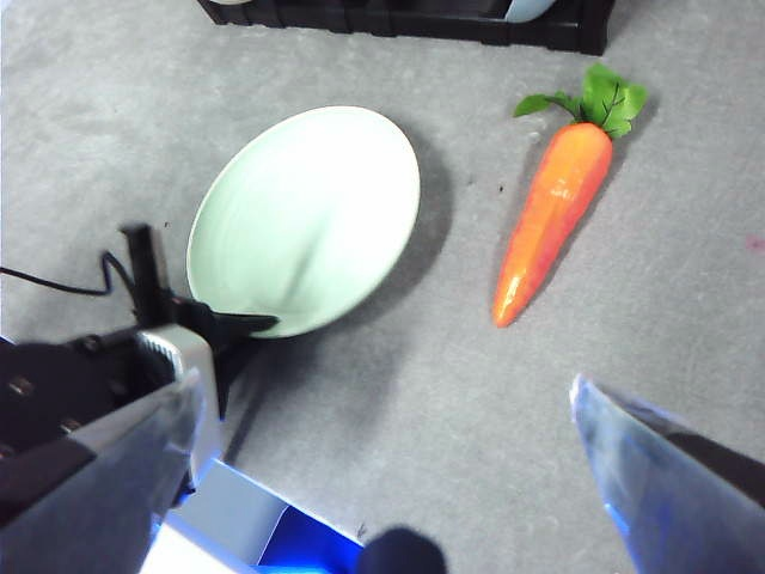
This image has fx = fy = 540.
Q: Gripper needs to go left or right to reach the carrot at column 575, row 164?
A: right
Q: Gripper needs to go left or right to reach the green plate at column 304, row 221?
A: left
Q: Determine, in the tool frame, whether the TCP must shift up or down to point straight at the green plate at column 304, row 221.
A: down
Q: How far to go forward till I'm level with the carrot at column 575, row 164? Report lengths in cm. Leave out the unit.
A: 22.6
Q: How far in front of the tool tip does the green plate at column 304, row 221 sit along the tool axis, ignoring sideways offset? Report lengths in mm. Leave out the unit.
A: 309
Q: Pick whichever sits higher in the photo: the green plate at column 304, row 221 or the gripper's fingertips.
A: the green plate at column 304, row 221
